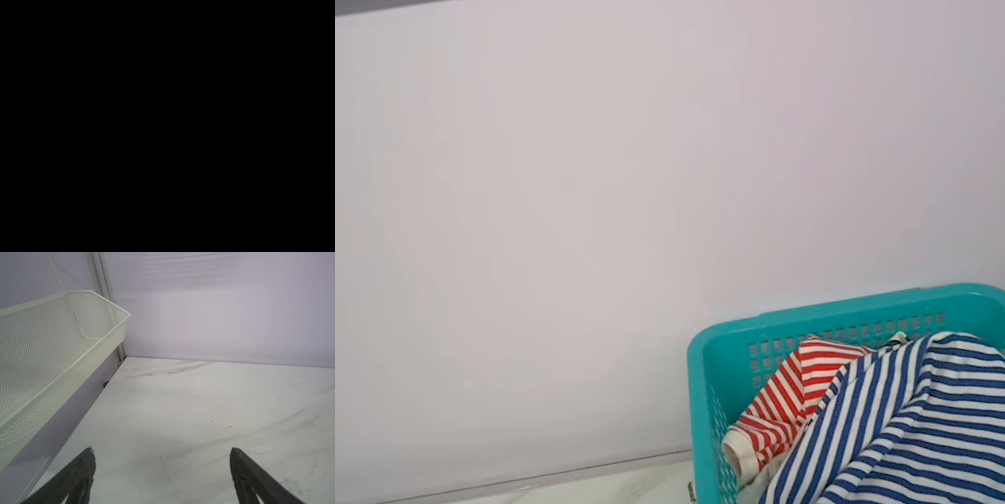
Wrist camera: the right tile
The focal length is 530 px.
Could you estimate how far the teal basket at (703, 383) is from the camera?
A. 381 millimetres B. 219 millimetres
A. 381 millimetres
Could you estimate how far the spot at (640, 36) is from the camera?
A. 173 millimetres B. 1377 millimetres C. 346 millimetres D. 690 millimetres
C. 346 millimetres
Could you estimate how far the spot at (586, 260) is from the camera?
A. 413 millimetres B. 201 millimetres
A. 413 millimetres
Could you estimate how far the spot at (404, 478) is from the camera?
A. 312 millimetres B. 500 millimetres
B. 500 millimetres
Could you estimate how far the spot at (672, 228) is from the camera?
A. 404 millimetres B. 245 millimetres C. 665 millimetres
A. 404 millimetres
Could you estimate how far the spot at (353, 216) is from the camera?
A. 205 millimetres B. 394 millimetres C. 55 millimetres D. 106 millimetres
B. 394 millimetres
